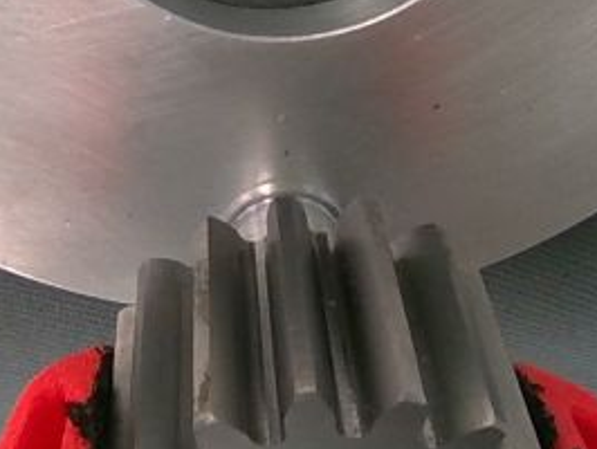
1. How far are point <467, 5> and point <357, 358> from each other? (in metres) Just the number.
0.04
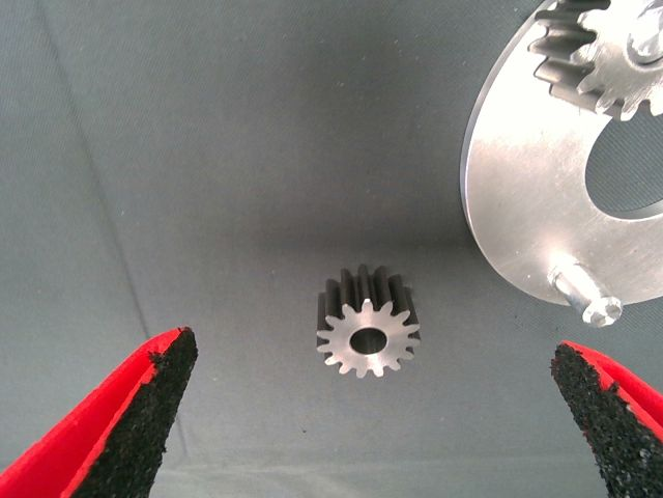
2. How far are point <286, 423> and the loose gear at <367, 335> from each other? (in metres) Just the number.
0.10
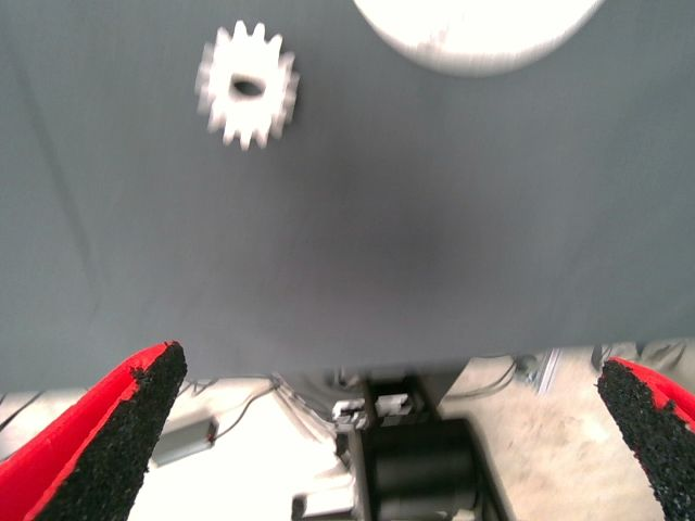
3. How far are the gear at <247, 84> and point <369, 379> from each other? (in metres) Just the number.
0.68
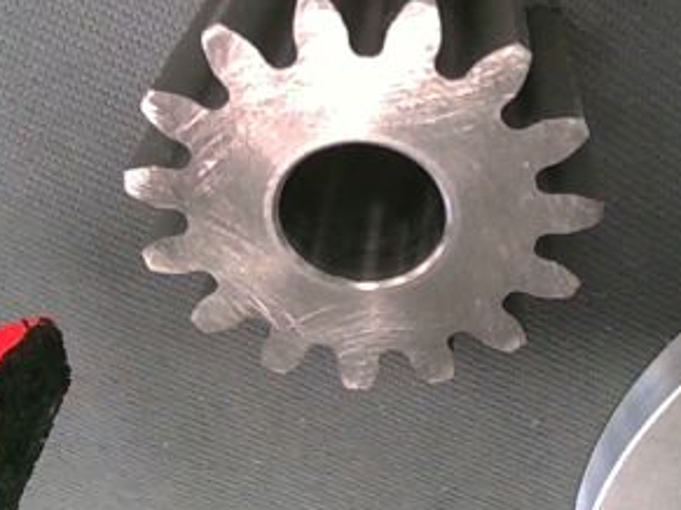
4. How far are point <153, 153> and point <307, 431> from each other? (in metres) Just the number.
0.06
